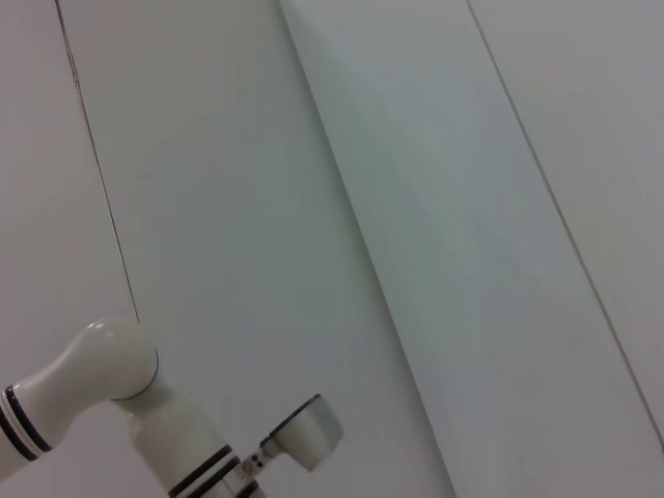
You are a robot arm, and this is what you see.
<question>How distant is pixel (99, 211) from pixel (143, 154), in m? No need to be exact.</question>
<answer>0.11 m</answer>
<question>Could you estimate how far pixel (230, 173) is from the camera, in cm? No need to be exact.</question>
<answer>100 cm</answer>
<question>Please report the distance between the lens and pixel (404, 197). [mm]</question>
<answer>926 mm</answer>
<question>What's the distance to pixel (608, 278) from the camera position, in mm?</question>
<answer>654 mm</answer>
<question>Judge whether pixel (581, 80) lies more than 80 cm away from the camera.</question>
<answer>no</answer>
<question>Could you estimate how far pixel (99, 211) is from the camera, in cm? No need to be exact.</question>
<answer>90 cm</answer>
